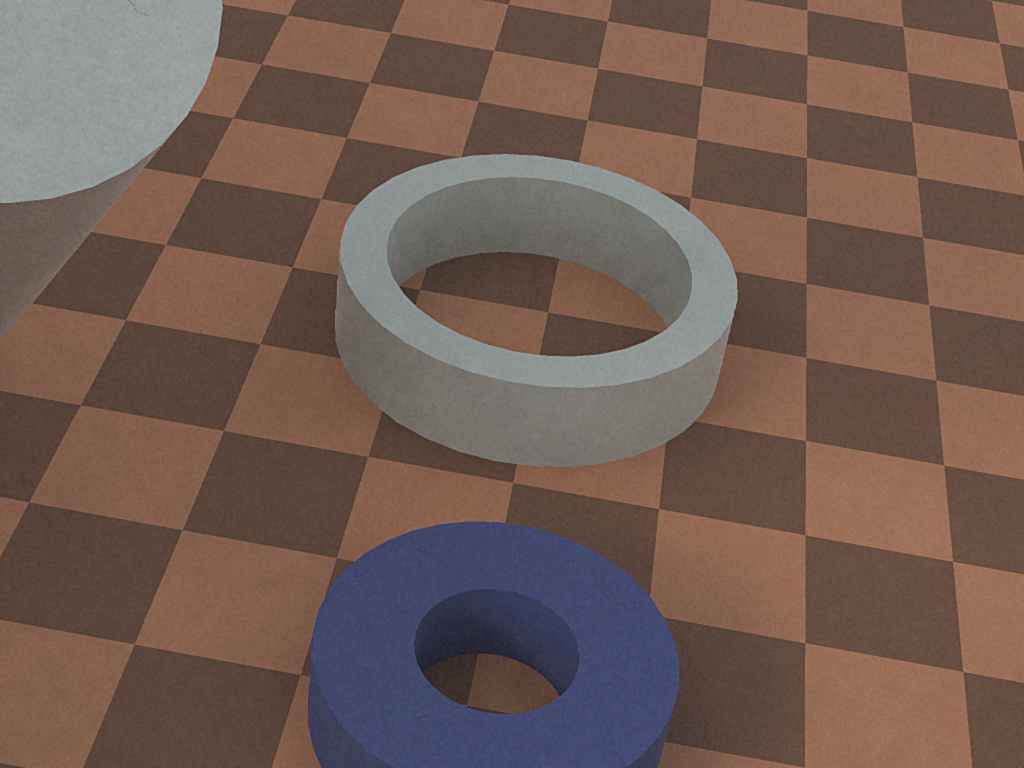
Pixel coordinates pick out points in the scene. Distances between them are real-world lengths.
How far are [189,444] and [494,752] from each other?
12.1 cm

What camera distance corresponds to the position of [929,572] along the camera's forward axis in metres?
0.392

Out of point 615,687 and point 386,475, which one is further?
point 386,475

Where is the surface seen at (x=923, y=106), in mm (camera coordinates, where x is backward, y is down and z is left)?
(-565, -90, -134)

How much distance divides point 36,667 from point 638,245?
0.638 feet

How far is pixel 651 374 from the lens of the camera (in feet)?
1.305

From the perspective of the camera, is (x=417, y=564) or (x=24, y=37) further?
(x=417, y=564)

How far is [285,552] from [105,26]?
162mm

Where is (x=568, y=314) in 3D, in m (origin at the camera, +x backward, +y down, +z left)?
(-0.453, -0.018, -0.015)

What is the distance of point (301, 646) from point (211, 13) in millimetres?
153

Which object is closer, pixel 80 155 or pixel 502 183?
pixel 80 155

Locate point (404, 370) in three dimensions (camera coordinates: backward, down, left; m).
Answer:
(-0.401, -0.003, 0.025)

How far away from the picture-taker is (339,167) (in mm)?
495

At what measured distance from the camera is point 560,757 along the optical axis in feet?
1.032

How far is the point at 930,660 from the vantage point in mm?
371

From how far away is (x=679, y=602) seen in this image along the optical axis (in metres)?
0.376

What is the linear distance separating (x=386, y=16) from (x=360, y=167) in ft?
0.308

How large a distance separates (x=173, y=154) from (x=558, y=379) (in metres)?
0.158

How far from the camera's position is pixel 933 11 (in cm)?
62.1

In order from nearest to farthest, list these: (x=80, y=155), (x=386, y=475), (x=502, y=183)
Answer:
(x=80, y=155), (x=386, y=475), (x=502, y=183)

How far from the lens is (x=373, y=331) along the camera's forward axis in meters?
0.404

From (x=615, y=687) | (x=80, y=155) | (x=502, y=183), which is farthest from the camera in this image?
(x=502, y=183)

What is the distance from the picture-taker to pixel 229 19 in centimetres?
55.5
